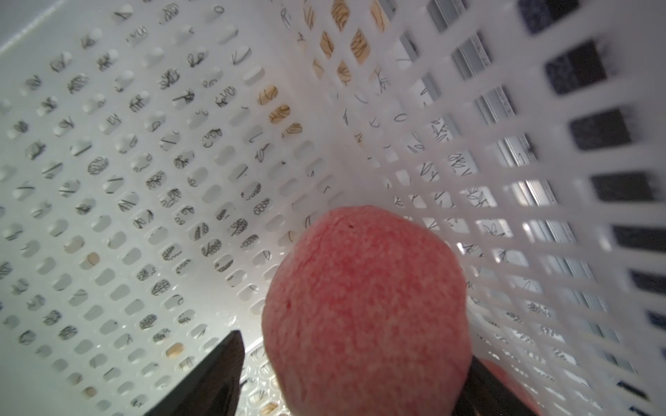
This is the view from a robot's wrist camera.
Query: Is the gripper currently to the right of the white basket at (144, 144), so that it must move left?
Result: yes
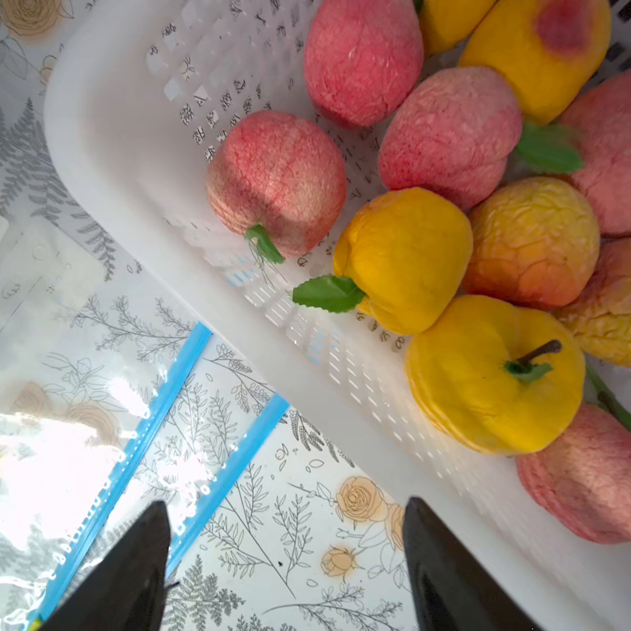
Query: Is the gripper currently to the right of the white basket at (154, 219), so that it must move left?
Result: yes
